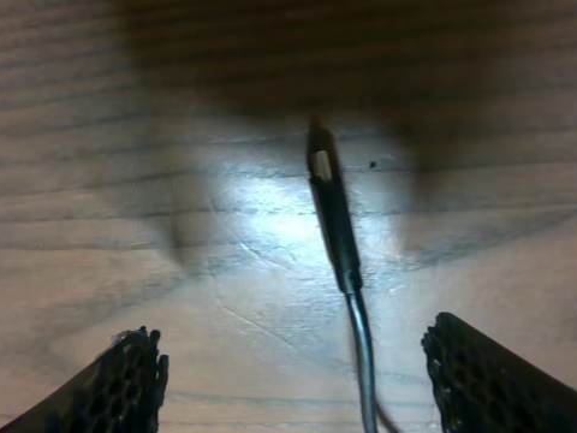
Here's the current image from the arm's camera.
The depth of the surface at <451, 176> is 9.2 centimetres.
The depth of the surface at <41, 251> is 11.1 centimetres.
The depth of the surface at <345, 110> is 8.6 centimetres.
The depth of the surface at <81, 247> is 10.9 centimetres.
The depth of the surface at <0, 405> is 15.3 centimetres.
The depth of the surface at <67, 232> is 10.7 centimetres.
